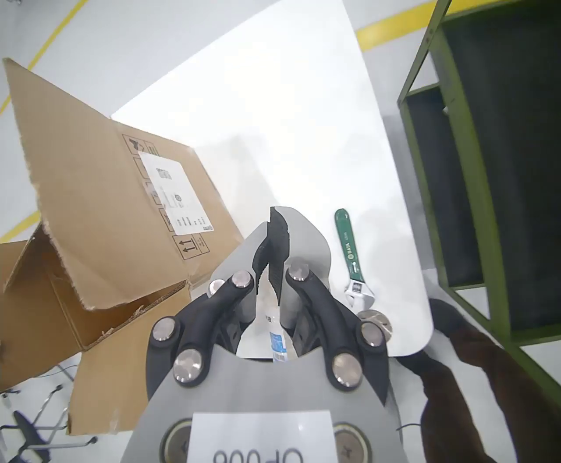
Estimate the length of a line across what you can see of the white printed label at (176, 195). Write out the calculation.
Physical size ~ 12.4 cm
Opposite edges: (156, 155), (195, 233)
Apparent size = sqrt((195 - 156)**2 + (233 - 155)**2) = 87 px
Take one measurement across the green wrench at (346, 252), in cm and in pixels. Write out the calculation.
Physical size ~ 15.4 cm
Opposite edges: (334, 214), (364, 309)
Apparent size = sqrt((364 - 334)**2 + (309 - 214)**2) = 100 px
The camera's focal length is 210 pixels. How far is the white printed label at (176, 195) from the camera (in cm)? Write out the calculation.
Depth = focal length * physical size / apparent size = 210 * 12.4 / 87 = 29.9 cm
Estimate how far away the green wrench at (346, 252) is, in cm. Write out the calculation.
Depth = focal length * physical size / apparent size = 210 * 15.4 / 100 = 32.3 cm
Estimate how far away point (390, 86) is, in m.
0.819
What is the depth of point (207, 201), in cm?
34.8
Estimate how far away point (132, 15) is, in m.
1.234
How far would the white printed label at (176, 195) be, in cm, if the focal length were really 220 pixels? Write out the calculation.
Depth = focal length * physical size / apparent size = 220 * 12.4 / 87 = 31.4 cm
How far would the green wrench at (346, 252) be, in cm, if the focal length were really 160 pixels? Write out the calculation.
Depth = focal length * physical size / apparent size = 160 * 15.4 / 100 = 24.6 cm
